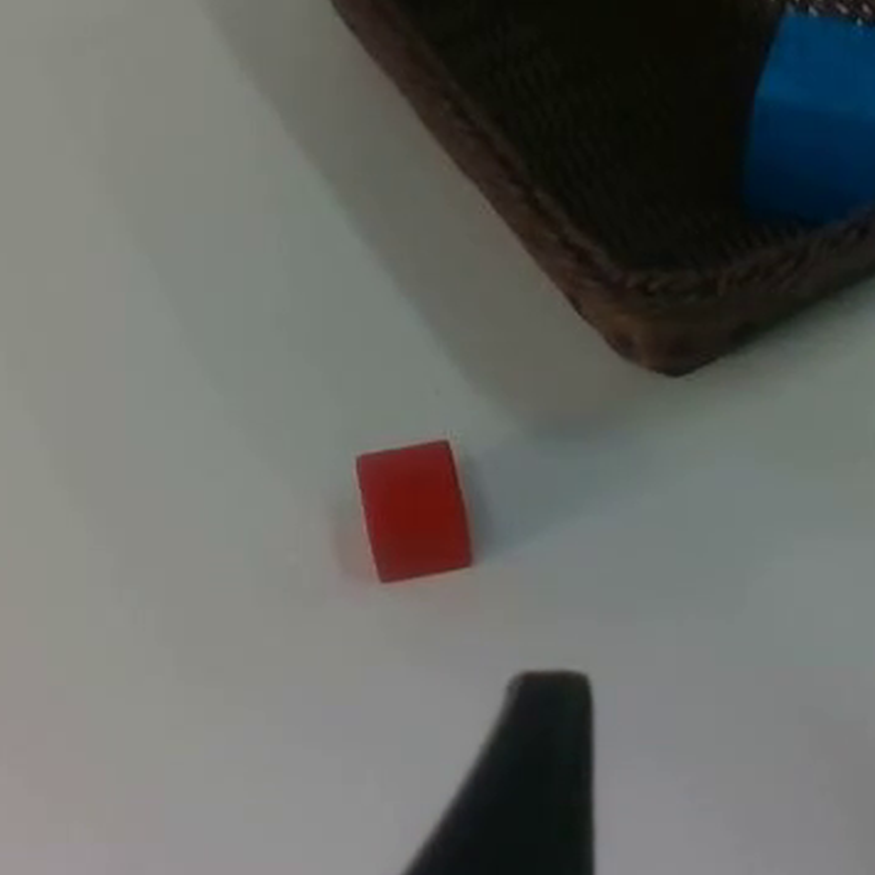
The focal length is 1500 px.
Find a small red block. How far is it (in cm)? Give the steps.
Position in the image: (419, 527)
Edge pixels: (403, 447), (426, 573)
Apparent size = sqrt((426 - 403)^2 + (573 - 447)^2) = 128 px
Real size ≈ 3.8 cm
Depth = focal length * real size / apparent size = 1500 * 3.8 / 128 = 44.5 cm
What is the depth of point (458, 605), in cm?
45.0
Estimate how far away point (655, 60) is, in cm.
59.8
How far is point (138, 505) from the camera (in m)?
0.474
